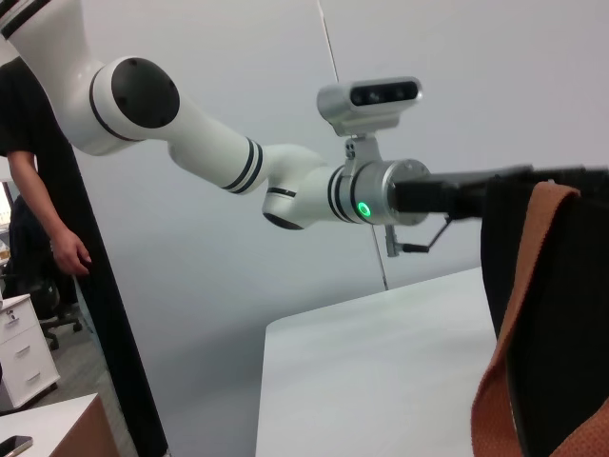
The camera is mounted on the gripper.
Operator: Of the low cabinet @ (25, 347) and the point at (521, 26), which lies nearer to the camera? Reply in plain English.
Robot: Between the point at (521, 26) and the low cabinet @ (25, 347), the nearer to the camera turns out to be the point at (521, 26).
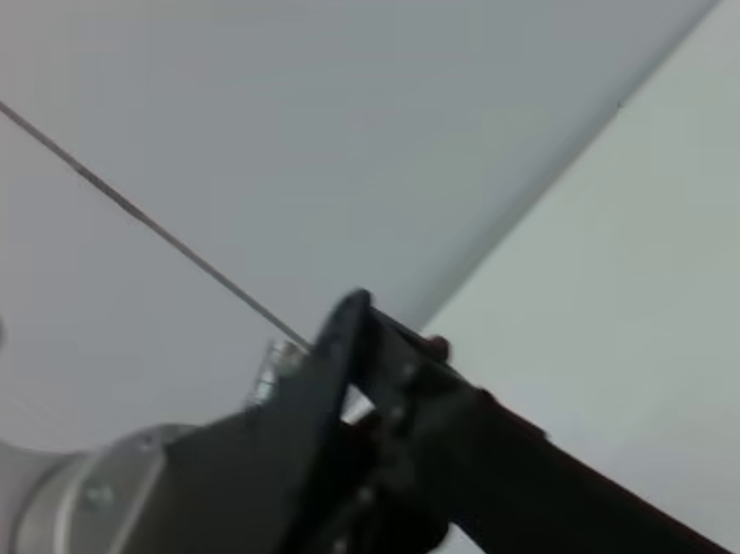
Operator: Of the point at (677, 259) and the point at (229, 168), which lies nearer to the camera? Reply in plain English.
Robot: Between the point at (229, 168) and the point at (677, 259), the nearer to the camera turns out to be the point at (677, 259).
